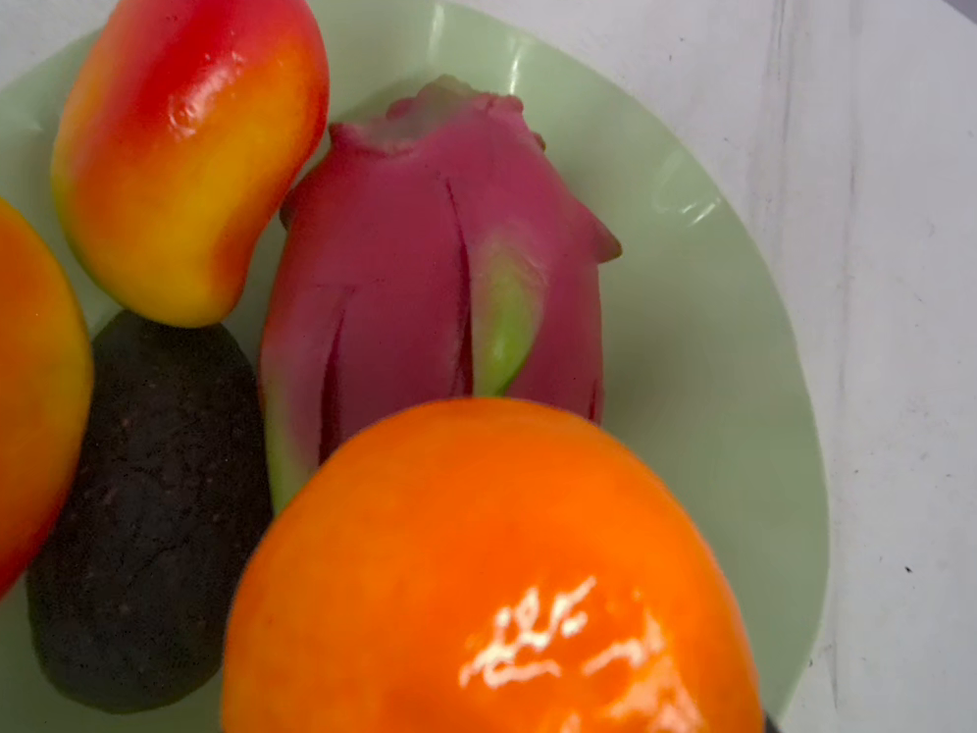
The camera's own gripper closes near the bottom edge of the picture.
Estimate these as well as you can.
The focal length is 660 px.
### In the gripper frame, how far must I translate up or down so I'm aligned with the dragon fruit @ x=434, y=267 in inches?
up by 1.4 in

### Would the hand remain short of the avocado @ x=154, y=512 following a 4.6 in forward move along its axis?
nope

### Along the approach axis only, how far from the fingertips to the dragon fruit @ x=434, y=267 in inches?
2.6 in

